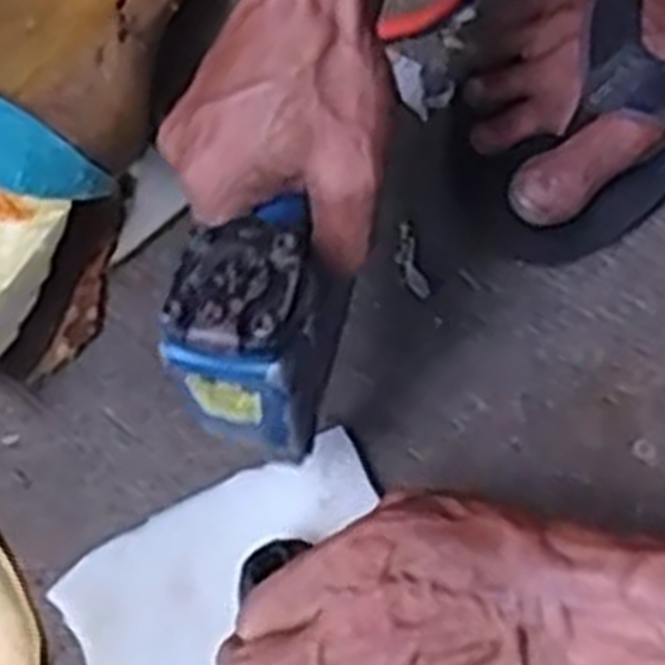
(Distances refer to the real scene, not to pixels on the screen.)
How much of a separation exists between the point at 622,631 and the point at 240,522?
177 mm

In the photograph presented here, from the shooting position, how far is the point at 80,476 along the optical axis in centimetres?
57.9

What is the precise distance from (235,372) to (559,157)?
0.244 meters

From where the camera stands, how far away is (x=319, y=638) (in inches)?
18.47

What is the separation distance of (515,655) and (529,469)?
121mm

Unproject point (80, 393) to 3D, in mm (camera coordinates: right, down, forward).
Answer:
(-117, 28, 590)

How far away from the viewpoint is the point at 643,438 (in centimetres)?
59.1

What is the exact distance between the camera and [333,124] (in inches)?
17.39

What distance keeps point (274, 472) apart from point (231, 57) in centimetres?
20.0

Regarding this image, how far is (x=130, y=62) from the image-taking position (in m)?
0.585

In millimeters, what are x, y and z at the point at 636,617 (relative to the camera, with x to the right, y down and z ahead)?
(104, 97, 456)

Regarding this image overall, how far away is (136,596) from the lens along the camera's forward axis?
1.820 ft

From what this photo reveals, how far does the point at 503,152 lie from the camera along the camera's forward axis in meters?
0.619

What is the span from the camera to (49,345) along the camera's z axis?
0.596m

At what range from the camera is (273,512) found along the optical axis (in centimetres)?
56.7

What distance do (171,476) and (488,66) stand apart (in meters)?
0.253

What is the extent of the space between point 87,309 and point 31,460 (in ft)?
0.244

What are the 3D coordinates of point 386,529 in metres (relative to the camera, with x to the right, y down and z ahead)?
(0.020, 0.072, 0.483)
